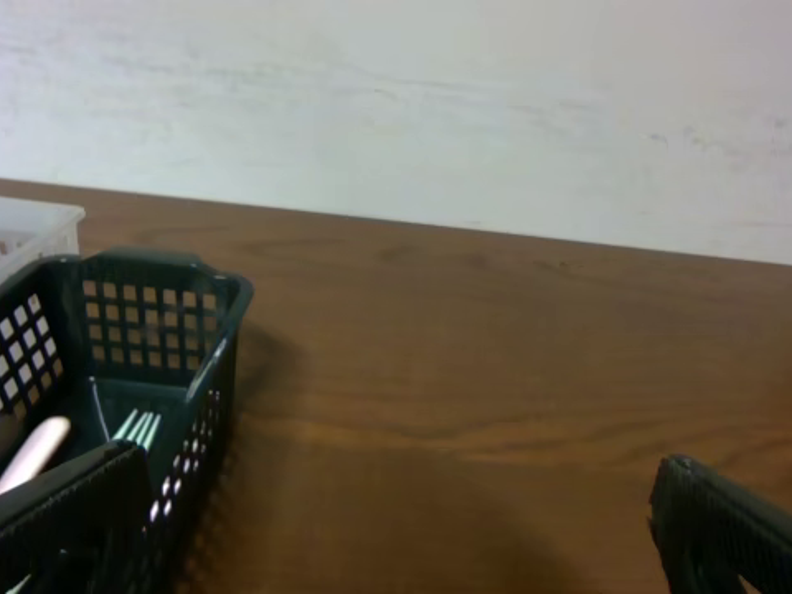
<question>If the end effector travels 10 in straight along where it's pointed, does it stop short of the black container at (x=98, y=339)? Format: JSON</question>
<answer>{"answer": false}</answer>
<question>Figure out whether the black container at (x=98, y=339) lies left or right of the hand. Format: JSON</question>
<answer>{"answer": "left"}</answer>
